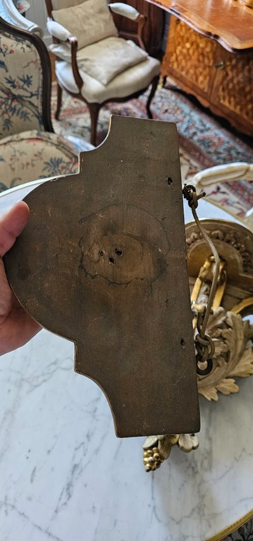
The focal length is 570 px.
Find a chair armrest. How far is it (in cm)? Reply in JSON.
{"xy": [71, 40], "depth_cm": 293.1}
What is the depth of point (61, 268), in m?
1.43
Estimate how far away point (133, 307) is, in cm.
144.3
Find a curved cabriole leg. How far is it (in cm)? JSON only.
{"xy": [152, 95], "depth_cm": 342.0}
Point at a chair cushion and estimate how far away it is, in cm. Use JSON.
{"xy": [114, 86], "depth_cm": 306.3}
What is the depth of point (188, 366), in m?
1.43
